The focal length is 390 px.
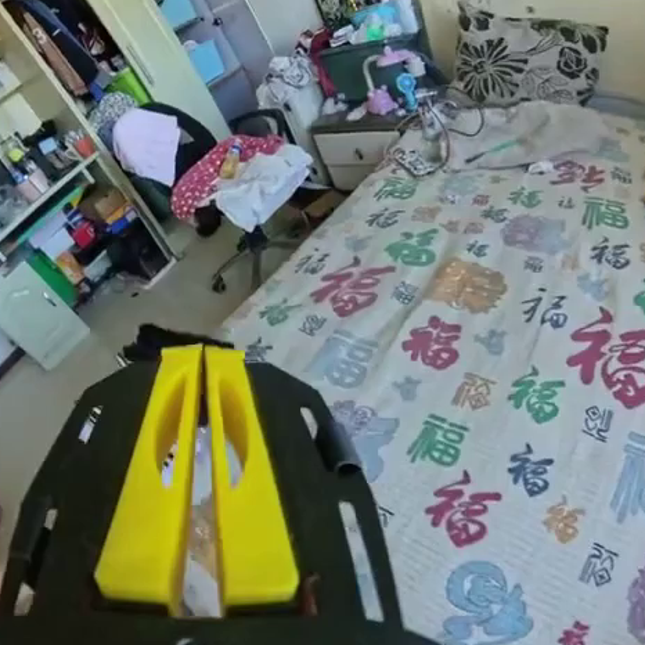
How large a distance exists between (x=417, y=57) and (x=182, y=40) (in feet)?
5.06

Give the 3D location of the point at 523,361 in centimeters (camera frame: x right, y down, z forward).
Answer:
(37.2, 6.2, 68.5)

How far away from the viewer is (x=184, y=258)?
2173mm

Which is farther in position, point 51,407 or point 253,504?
point 51,407

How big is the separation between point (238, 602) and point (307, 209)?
1.89 meters

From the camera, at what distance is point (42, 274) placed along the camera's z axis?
1729 millimetres

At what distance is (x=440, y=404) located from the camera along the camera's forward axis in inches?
26.73

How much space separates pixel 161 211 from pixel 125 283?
52.1 cm

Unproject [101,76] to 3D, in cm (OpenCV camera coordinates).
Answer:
(-107.2, -137.2, 165.2)

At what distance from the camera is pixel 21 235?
5.039ft

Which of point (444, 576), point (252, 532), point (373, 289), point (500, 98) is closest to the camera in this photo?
point (252, 532)

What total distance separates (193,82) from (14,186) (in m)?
1.16

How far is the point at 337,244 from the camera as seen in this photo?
1.11 meters

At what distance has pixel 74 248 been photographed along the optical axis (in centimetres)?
200.4

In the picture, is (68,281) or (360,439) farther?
(68,281)

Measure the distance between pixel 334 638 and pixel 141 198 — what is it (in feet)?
7.54

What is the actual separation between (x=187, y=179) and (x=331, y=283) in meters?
0.85

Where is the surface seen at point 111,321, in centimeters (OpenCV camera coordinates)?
(-117.7, -2.3, 197.6)

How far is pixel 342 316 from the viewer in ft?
2.94

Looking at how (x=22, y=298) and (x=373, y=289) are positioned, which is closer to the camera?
(x=373, y=289)

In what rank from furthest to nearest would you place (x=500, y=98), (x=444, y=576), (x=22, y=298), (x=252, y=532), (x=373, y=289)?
(x=22, y=298), (x=500, y=98), (x=373, y=289), (x=444, y=576), (x=252, y=532)

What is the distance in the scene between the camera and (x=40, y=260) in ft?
5.67

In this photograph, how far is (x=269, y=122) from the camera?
1.55m
